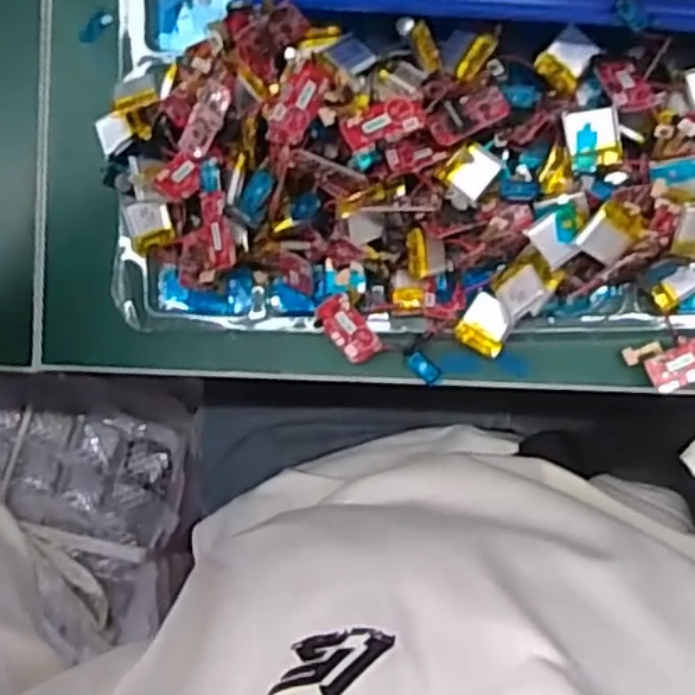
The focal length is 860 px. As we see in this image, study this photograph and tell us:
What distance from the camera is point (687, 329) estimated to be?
32.4 cm

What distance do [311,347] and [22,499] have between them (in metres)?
0.696

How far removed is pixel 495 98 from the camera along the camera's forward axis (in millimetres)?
311

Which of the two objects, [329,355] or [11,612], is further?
[329,355]

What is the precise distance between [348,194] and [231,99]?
0.067 metres

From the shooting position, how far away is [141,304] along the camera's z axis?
0.351m

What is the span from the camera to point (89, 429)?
920mm

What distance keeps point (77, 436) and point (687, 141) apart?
76.6 cm

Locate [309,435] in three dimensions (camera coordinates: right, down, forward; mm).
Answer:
(-24, 55, 541)

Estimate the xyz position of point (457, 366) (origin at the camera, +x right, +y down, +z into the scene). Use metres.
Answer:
(0.045, 0.008, 0.353)

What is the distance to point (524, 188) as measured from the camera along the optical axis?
1.028ft

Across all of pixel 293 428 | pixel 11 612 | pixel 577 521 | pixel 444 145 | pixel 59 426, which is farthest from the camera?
pixel 59 426

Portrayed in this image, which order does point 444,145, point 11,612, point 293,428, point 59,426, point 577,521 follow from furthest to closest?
point 59,426, point 293,428, point 577,521, point 444,145, point 11,612

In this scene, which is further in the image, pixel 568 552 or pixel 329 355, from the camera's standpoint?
pixel 329 355

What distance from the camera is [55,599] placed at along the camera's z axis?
0.918 metres

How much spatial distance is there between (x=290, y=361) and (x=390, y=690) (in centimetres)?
15.4

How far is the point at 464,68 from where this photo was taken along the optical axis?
0.318 metres

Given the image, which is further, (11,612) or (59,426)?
(59,426)

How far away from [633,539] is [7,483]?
0.773 metres

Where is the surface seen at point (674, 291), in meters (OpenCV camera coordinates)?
(0.124, -0.021, 0.325)

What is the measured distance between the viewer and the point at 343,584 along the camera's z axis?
11.13 inches

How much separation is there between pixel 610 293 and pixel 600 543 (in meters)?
0.096

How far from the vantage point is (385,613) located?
10.11 inches
